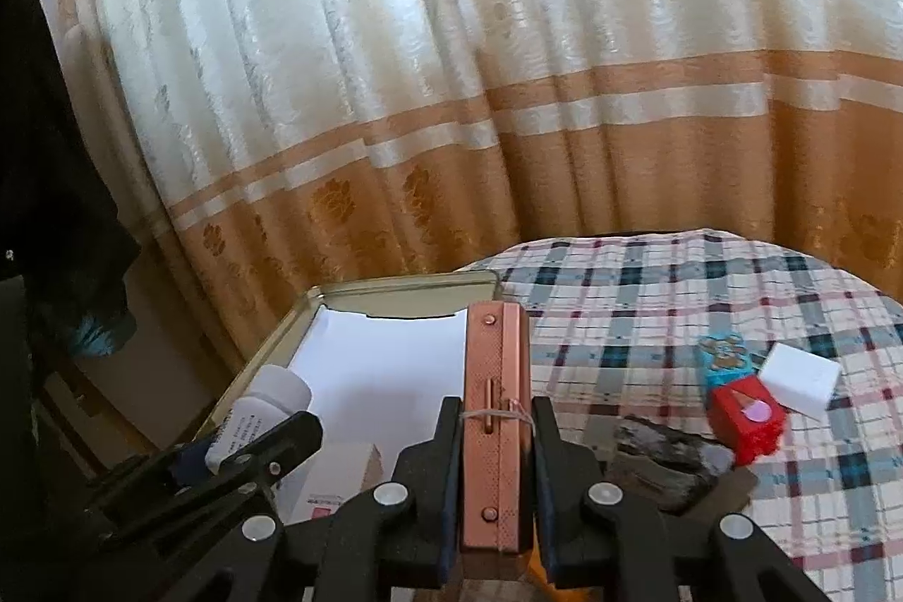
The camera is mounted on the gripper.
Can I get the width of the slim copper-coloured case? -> 0.6 inches.
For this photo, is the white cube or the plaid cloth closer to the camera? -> The white cube.
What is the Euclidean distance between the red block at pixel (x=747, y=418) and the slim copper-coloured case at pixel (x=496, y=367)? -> 6.7 inches.
